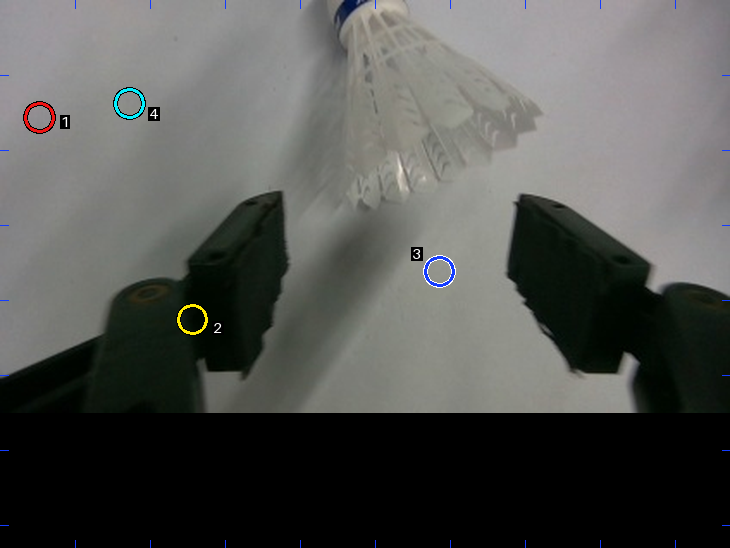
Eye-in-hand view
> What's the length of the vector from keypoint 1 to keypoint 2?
about 10.9 centimeters
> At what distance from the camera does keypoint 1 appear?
about 12.4 centimeters
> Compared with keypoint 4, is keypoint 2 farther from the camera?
no
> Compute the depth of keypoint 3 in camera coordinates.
about 14.8 centimeters
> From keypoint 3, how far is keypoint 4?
about 12.8 centimeters
